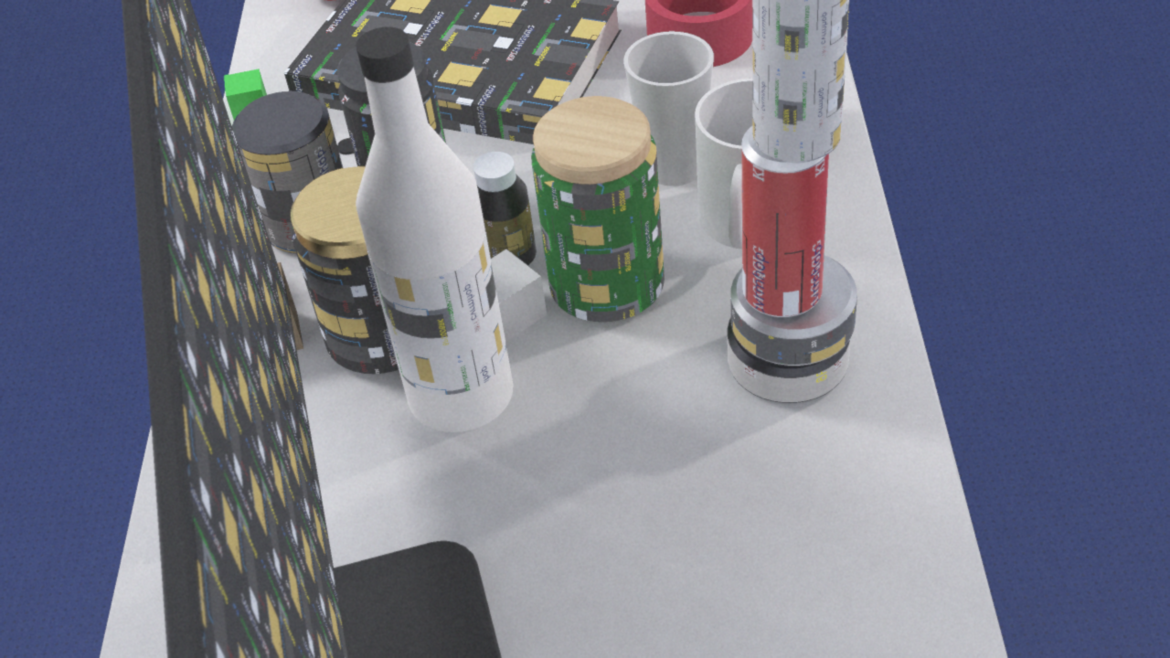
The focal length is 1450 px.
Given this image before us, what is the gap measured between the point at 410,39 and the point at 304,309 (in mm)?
304

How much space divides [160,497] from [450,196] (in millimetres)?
472

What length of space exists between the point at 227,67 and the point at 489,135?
5.449 ft

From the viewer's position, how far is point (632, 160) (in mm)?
971

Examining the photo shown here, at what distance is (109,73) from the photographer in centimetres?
276.4

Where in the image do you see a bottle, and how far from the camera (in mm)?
(429, 251), 887 mm

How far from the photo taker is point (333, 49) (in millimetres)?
1283

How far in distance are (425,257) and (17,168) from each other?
194.2cm

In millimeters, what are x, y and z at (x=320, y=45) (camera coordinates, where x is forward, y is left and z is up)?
(1290, 235, 252)

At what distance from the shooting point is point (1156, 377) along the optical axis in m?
2.044

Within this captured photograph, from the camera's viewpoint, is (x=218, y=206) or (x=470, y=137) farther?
(x=470, y=137)

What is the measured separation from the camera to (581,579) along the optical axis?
0.920 meters

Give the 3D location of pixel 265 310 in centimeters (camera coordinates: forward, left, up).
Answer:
(80.9, 17.8, 1.0)

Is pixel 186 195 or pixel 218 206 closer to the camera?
pixel 186 195

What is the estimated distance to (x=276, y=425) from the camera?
718mm

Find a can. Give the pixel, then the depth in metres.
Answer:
(782, 231), 0.903 metres

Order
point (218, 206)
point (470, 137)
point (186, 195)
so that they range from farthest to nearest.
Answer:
point (470, 137) > point (218, 206) > point (186, 195)

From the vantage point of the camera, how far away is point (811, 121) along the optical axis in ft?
2.751

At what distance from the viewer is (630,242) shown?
1.014m
